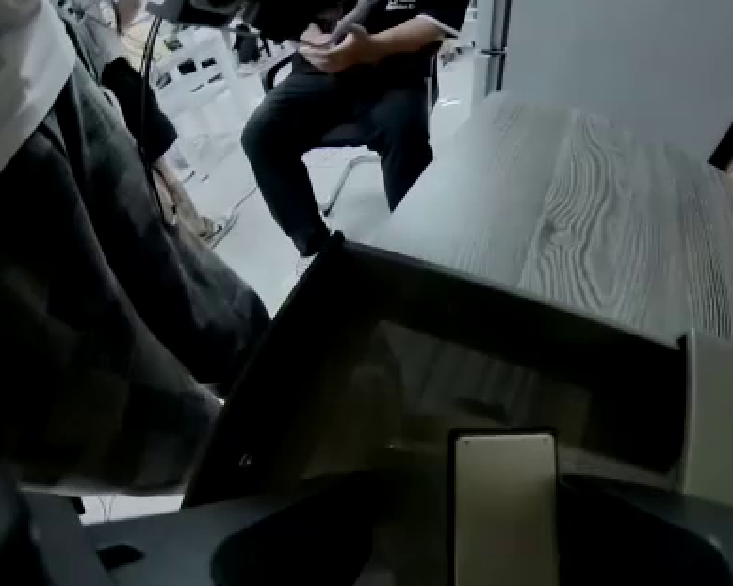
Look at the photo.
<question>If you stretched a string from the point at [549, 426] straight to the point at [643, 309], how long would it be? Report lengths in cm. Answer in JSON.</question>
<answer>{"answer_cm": 9.2}</answer>
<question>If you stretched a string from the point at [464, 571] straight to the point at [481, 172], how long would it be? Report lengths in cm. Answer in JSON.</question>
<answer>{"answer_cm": 22.9}</answer>
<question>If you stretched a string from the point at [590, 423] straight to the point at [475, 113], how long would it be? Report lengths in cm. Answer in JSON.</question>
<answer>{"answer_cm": 28.4}</answer>
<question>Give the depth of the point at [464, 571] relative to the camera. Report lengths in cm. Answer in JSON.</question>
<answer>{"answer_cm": 5.7}</answer>
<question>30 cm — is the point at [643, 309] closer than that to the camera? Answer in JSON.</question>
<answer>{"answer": true}</answer>
